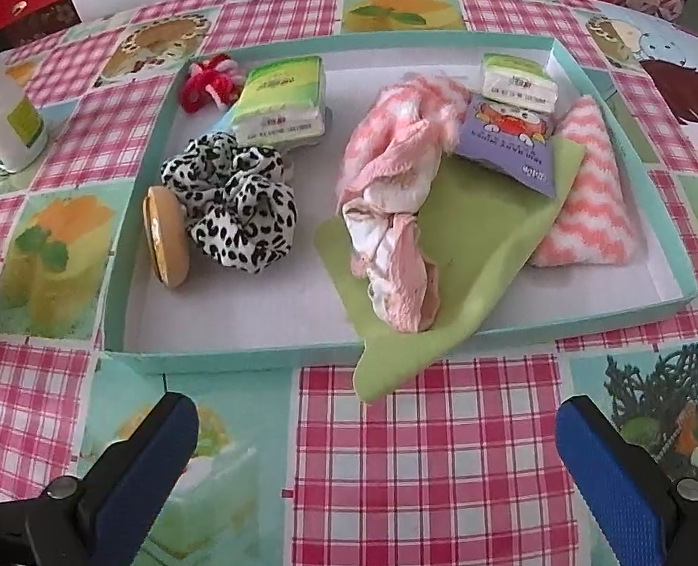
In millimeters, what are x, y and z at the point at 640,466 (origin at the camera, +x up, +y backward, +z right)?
(-38, -67, 59)

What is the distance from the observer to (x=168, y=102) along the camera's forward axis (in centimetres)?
25.8

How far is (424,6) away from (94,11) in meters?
0.471

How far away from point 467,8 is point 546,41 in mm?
113

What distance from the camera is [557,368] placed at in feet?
0.601

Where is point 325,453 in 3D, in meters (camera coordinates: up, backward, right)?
(-0.073, -0.174, -0.011)

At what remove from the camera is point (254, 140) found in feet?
0.703

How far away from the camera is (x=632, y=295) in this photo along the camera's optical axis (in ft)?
0.632

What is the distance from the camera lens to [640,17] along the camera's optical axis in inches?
13.67

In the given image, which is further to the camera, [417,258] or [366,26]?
[366,26]

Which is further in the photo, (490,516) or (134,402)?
(134,402)

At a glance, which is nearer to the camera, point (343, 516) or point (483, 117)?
point (343, 516)

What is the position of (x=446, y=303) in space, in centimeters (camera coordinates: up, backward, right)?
(-0.9, -17.5, 4.0)

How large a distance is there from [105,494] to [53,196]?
28.8 centimetres

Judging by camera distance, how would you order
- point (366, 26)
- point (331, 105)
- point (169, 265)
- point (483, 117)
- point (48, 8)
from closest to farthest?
point (169, 265), point (483, 117), point (331, 105), point (366, 26), point (48, 8)

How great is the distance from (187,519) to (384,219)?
160 mm

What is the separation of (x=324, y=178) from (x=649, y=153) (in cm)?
23.1

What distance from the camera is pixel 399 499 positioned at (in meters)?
0.162

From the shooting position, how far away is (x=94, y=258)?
0.235 m

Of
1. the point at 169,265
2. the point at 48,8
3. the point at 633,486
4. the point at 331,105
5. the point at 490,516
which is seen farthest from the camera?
the point at 48,8

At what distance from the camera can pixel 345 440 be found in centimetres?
17.7

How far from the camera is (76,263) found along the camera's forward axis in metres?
0.235

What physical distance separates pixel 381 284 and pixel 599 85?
0.905ft
